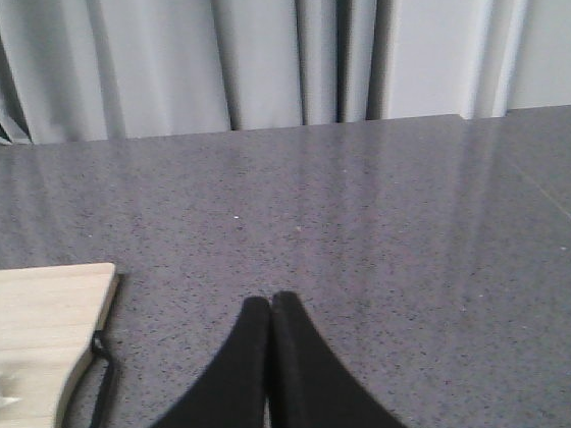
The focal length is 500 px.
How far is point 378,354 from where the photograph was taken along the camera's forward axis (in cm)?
38.4

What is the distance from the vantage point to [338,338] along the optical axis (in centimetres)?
39.8

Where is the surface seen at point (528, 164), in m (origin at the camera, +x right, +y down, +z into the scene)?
(0.304, -0.062, 0.634)

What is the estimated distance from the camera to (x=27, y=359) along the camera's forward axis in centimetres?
36.4

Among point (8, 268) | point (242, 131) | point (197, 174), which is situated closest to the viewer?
point (8, 268)

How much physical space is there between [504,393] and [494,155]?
15.04 inches

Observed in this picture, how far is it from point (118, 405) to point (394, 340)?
0.21 metres

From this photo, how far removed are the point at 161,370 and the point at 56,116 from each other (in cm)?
49.8

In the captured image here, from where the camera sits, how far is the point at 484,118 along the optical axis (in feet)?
2.52

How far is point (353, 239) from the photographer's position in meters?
0.51

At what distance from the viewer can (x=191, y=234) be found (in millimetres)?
523

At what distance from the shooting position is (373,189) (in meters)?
0.59

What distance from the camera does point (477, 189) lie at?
587 mm

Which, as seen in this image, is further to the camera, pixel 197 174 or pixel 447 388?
pixel 197 174

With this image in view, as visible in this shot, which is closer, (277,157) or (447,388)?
(447,388)

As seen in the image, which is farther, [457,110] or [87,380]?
[457,110]

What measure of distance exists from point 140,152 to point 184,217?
0.20 meters

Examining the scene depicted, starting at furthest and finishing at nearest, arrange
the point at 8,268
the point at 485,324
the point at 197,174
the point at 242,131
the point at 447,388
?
the point at 242,131 → the point at 197,174 → the point at 8,268 → the point at 485,324 → the point at 447,388

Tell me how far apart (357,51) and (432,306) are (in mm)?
425

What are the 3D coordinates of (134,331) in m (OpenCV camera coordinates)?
(-0.123, 0.096, 0.409)

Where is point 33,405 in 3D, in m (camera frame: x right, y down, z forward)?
(-0.165, 0.125, 0.331)

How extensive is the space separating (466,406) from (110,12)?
2.078 feet

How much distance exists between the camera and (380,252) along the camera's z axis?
0.49 meters
